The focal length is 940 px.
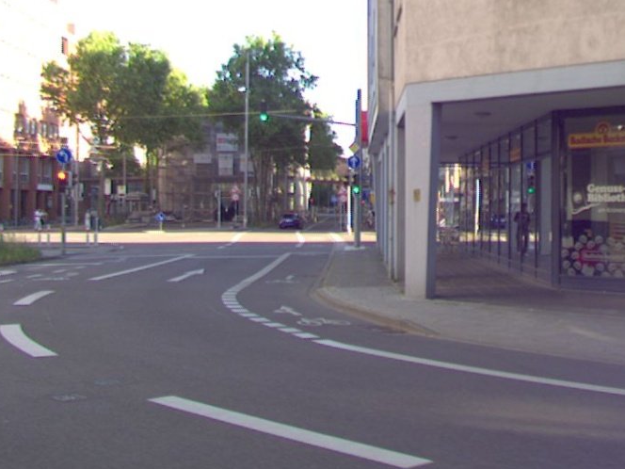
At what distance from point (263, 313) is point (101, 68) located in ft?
218

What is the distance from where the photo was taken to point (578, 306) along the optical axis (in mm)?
14897

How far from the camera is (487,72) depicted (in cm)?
1519

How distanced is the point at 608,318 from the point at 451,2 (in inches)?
233

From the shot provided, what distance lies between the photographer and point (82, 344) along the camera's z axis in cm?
1197

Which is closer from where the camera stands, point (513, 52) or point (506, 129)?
point (513, 52)

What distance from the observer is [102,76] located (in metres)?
78.2

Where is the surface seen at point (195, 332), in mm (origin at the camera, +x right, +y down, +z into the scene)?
(-1524, 1277, 13242)

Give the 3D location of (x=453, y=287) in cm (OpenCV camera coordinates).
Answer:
(295, 107, 1928)

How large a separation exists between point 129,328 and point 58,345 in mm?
1929

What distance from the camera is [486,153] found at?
1196 inches

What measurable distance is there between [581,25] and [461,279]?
29.2ft

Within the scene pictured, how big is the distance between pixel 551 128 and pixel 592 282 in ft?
17.5

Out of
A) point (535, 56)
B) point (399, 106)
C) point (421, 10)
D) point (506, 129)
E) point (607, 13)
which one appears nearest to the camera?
point (607, 13)

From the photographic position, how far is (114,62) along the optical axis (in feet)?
260

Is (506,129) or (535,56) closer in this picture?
(535,56)

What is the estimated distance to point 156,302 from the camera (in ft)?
59.4

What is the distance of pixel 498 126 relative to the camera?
21.1 m

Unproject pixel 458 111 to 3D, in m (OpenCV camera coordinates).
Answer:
(2.89, -2.34, 18.06)

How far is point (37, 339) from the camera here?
12.4 metres

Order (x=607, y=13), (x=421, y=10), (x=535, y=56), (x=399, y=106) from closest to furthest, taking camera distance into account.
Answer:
(x=607, y=13), (x=535, y=56), (x=421, y=10), (x=399, y=106)

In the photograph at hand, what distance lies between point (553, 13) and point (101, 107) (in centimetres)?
6764
